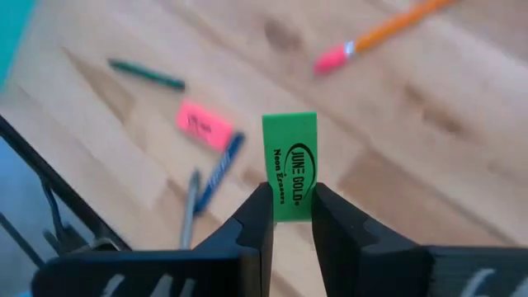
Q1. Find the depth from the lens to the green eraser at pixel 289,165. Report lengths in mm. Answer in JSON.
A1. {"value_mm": 96}

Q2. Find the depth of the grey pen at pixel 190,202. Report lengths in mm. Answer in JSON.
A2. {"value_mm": 240}

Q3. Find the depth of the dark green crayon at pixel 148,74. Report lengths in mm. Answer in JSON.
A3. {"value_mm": 243}

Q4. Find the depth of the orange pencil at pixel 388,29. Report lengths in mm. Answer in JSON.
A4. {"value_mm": 179}

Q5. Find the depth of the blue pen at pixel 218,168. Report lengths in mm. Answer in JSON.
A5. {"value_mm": 229}

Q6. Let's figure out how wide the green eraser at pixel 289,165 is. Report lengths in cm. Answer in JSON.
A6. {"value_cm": 1.8}

